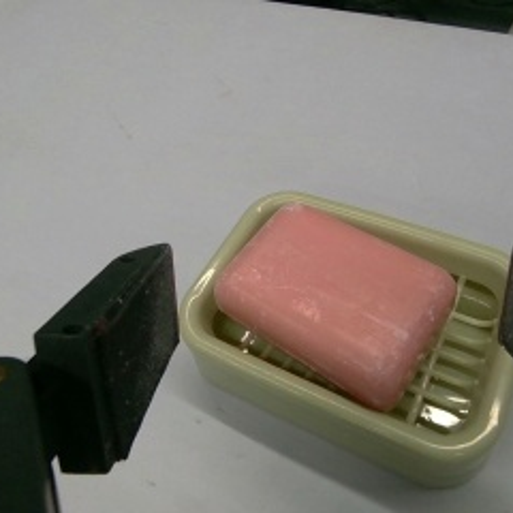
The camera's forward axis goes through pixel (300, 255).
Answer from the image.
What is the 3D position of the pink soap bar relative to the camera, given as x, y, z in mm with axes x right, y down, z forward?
(16, 15, 160)
